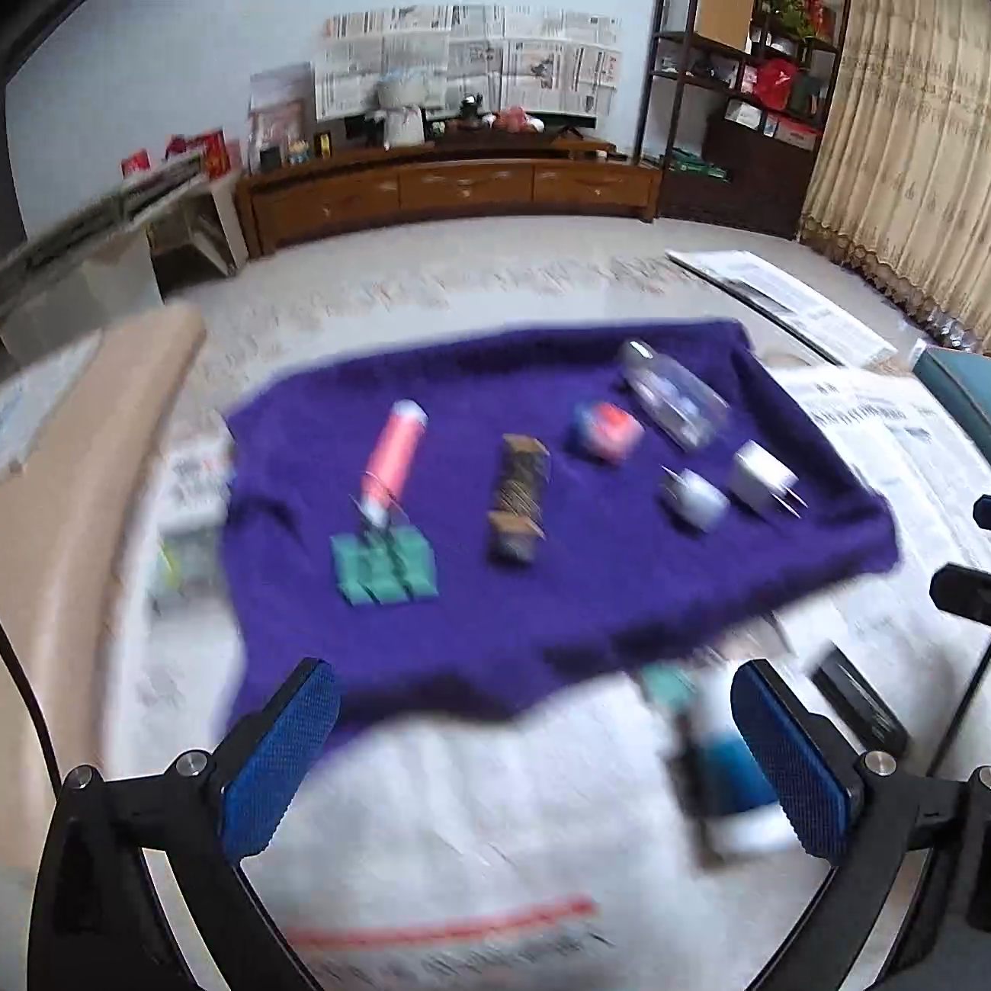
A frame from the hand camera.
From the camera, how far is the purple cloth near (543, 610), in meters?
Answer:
0.213 m
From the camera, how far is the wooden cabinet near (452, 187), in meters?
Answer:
1.539 m
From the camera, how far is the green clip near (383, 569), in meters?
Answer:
0.206 m
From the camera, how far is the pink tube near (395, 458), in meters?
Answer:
0.246 m
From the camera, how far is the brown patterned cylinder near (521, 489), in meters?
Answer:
0.240 m
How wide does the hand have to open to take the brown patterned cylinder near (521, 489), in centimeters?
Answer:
2.5 cm
